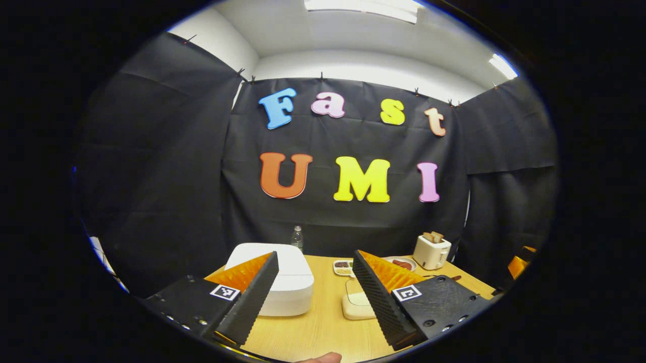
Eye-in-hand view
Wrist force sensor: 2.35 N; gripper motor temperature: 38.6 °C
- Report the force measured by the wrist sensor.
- The wrist force sensor reads 2.35 N.
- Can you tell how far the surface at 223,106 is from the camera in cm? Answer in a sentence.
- Measured from the camera, the surface at 223,106 is 77.2 centimeters away.
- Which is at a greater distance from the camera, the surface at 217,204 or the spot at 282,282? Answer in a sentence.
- When the surface at 217,204 and the spot at 282,282 are compared by camera distance, the farther is the surface at 217,204.
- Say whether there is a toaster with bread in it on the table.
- Yes, a toaster with bread sticking out is on the right side of the table.
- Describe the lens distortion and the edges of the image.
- The image has strong fisheye distortion, with a rounded view surrounded by black edges.
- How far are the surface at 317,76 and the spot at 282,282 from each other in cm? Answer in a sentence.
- Between the surface at 317,76 and the spot at 282,282, the distance is 135.6 centimeters.
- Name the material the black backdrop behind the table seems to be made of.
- Fabric or cloth
